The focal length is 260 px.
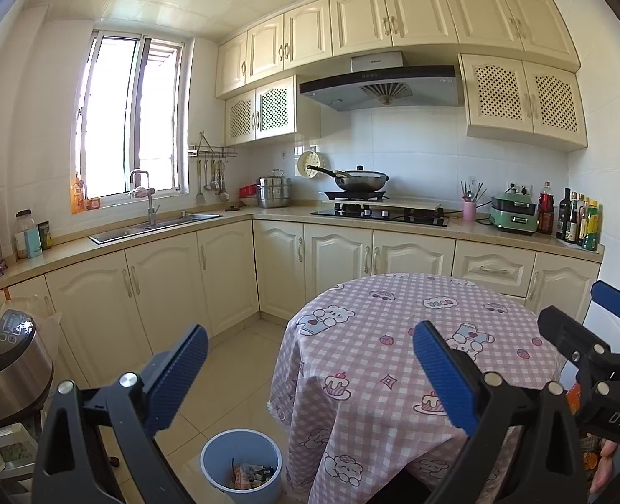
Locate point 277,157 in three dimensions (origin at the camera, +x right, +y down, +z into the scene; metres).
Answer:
(-0.284, -0.821, 2.120)

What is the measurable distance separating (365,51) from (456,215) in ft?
3.718

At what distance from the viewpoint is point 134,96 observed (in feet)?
4.226

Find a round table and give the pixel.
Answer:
(407,351)

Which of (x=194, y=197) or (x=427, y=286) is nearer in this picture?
(x=427, y=286)

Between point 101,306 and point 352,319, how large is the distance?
42.98 inches

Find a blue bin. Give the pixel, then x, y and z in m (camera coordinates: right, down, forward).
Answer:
(241, 467), at (-0.244, 0.769, 0.655)

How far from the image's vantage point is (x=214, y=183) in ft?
6.543

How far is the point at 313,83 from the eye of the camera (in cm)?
126.3

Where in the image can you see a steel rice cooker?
(4, 371)

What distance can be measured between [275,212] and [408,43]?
4.336 feet

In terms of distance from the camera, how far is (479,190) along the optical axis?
1.322 metres

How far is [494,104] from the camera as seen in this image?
92.0cm

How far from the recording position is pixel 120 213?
52.65 inches

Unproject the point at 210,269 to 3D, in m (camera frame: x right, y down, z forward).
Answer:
(-0.573, 0.100, 1.410)

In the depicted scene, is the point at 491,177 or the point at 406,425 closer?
the point at 406,425

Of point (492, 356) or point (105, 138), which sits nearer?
point (492, 356)

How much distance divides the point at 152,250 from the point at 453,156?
1808mm

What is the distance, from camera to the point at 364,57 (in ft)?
3.831

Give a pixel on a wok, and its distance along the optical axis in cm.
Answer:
[362,179], 142.5 cm

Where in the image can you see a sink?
(157, 227)

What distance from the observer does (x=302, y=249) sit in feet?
4.867
